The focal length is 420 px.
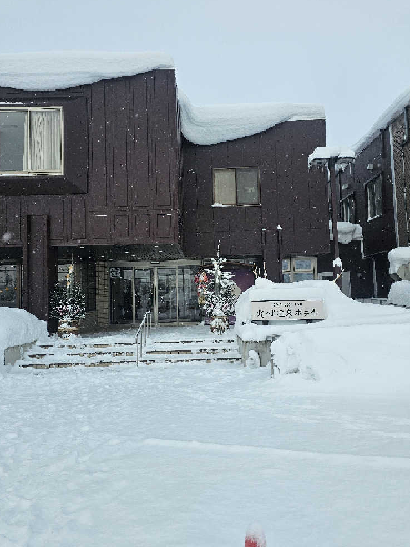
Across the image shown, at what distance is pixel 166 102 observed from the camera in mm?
12384

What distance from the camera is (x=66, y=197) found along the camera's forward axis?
1232 centimetres

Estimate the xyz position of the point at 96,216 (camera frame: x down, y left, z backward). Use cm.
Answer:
(-164, 314, -1229)

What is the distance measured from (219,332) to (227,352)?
2.38m

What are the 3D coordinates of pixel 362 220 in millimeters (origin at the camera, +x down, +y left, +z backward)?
(-2693, -7978, -21416)

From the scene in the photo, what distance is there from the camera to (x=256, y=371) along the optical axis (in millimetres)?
8102

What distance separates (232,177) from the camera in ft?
51.2

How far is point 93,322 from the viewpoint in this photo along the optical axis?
16459mm

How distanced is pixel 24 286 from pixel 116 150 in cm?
477

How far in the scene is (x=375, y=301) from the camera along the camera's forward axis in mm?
17850

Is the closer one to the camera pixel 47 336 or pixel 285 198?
pixel 47 336

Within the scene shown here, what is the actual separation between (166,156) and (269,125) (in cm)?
464

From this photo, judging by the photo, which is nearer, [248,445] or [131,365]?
[248,445]

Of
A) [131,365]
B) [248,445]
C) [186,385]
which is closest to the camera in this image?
[248,445]

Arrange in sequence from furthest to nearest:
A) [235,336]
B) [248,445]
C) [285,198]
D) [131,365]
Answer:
[285,198], [235,336], [131,365], [248,445]

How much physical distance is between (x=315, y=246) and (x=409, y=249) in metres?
3.34

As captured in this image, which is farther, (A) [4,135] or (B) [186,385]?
(A) [4,135]

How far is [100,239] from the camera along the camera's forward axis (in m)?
12.3

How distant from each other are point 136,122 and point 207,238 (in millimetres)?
4815

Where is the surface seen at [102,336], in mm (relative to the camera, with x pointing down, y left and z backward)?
(1854, 3032, -12444)

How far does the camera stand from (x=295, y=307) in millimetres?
8681

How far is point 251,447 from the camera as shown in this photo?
403 cm

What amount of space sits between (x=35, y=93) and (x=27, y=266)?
4.94m
